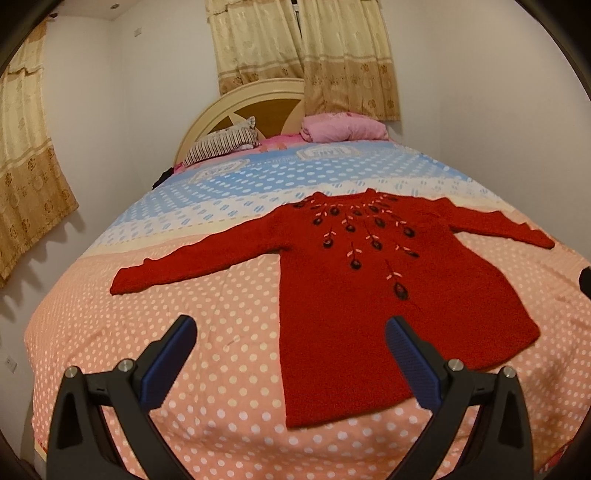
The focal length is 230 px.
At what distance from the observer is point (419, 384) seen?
0.07m

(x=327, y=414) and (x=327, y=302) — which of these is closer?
(x=327, y=414)

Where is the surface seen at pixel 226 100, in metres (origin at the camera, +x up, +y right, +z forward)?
(1.290, -0.524, 1.546)

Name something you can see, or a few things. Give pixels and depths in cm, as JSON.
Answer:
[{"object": "red knitted sweater", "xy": [369, 318], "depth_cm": 25.8}]

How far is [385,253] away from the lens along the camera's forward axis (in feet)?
1.16

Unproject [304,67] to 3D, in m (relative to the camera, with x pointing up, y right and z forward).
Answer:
(1.494, 0.132, 1.372)

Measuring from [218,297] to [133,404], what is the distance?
0.30 m

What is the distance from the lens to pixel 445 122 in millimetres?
1489

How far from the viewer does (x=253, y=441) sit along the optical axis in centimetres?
17.1

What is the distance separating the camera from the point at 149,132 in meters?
1.68

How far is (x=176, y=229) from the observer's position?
1.900ft

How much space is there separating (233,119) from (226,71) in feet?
1.54

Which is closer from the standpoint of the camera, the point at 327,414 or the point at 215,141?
the point at 327,414

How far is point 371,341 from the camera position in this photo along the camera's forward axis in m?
0.23

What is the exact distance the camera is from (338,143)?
126.2 cm

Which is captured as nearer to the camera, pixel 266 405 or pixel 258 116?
pixel 266 405

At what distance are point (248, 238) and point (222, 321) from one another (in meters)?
0.21

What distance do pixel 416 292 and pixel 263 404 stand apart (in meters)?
0.24
